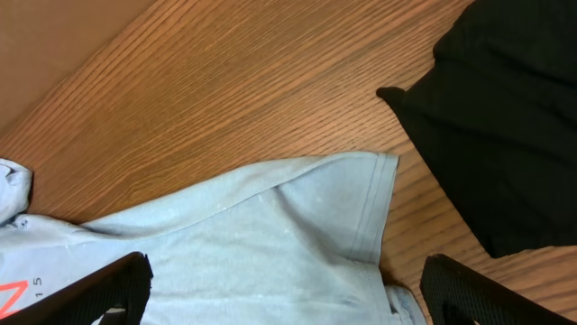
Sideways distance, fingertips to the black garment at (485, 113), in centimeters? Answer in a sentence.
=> The lateral move that lines the hand up with the black garment at (485, 113) is 14.2 cm to the right.
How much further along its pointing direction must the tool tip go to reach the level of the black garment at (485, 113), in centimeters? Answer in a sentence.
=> The forward distance from the fingertips along the gripper's axis to the black garment at (485, 113) is 13.2 cm.
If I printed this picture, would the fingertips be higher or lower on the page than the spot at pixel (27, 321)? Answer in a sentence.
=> In the picture, the fingertips appear higher than the spot at pixel (27, 321).
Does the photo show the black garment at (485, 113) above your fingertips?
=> Yes.
